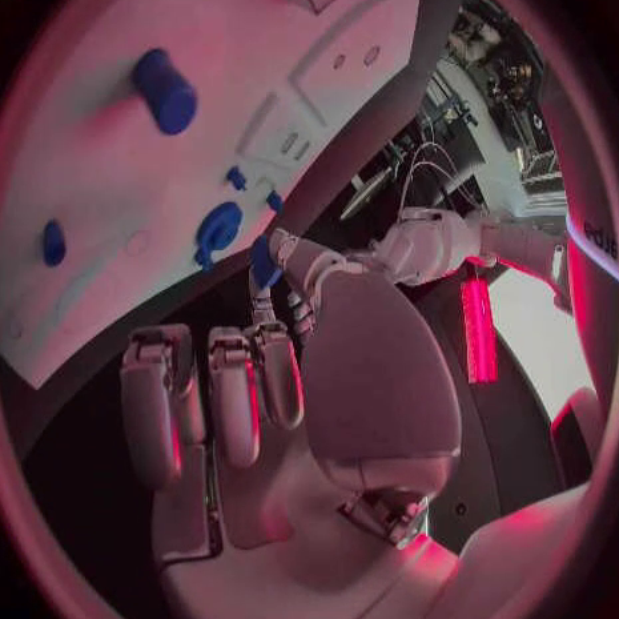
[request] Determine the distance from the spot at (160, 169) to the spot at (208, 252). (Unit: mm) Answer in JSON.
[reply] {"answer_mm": 119}
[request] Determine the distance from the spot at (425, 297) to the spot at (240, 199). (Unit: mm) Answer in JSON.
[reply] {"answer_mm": 3029}
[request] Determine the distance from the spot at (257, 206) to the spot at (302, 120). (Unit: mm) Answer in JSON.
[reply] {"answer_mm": 129}
